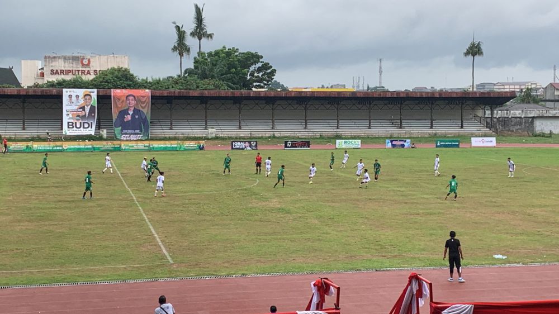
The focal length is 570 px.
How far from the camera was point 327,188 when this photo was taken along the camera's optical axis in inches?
1369

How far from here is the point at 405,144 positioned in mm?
69375

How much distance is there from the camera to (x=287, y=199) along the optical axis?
3017 centimetres

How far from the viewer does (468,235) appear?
71.9 ft

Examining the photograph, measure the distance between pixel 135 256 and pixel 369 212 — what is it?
39.7ft

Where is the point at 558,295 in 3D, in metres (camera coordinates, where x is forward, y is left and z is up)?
(14.84, -7.24, -3.60)

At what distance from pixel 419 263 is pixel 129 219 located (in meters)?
12.9

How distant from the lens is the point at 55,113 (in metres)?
79.8

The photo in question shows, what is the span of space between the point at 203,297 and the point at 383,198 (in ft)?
59.3

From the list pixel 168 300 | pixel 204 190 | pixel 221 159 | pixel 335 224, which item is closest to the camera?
pixel 168 300

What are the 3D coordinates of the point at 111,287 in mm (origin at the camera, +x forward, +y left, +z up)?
(15336, 4501, -3497)

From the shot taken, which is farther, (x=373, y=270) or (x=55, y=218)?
(x=55, y=218)

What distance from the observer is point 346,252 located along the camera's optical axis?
62.9ft

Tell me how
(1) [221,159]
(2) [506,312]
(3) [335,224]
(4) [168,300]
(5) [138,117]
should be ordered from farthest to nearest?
(5) [138,117] → (1) [221,159] → (3) [335,224] → (4) [168,300] → (2) [506,312]

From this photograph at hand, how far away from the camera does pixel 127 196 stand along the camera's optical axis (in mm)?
31188

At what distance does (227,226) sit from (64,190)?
14.1 metres

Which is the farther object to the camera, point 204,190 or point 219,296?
point 204,190

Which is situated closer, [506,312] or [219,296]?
[506,312]

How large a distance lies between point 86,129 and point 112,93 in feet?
17.9

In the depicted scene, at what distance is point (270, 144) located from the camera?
2822 inches

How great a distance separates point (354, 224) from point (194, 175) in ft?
63.0

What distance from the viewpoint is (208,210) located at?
2703cm

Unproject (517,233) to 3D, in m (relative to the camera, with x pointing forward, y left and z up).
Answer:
(22.16, -9.23, -2.98)
